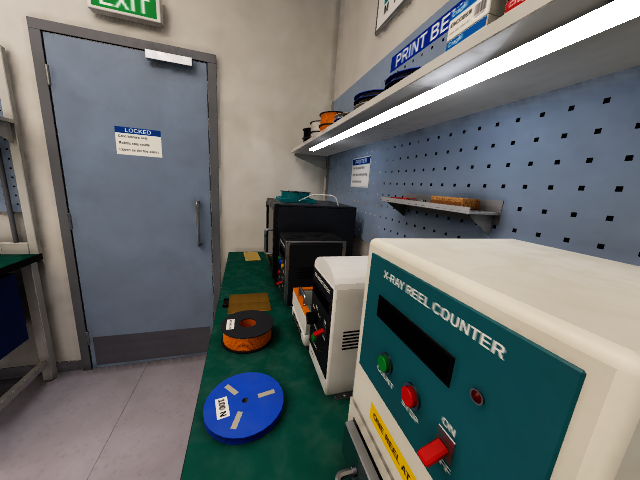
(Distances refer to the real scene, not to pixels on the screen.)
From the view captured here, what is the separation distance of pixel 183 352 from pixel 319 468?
1.821m

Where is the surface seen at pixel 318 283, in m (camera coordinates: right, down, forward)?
(-0.004, 0.118, 0.669)

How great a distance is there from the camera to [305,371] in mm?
700

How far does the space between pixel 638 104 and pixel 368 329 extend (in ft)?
1.851

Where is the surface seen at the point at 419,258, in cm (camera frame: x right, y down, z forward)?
(11.9, 2.2, 29.5)

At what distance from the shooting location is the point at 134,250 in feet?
5.392

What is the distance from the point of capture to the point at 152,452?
1.244m

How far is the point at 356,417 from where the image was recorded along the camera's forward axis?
0.443 m

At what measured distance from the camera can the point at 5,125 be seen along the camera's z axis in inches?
50.96

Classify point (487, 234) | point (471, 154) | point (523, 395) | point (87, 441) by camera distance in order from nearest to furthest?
point (523, 395)
point (487, 234)
point (471, 154)
point (87, 441)

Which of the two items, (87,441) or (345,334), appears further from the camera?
(87,441)

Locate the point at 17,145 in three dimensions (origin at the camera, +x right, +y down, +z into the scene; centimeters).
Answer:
(-164.9, -51.5, 134.7)

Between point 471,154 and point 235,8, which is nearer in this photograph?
point 471,154

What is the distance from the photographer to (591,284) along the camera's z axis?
0.791 feet

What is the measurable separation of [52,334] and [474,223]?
8.133 ft

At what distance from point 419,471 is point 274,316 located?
2.469 feet

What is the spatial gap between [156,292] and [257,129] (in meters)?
1.343

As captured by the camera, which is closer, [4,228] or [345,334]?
[345,334]

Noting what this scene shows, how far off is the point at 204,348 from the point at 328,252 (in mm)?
1505

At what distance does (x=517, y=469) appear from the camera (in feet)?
0.592

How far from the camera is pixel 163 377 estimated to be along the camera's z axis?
170.8cm

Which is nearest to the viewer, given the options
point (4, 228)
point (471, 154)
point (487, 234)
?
point (487, 234)

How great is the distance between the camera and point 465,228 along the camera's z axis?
0.706 metres
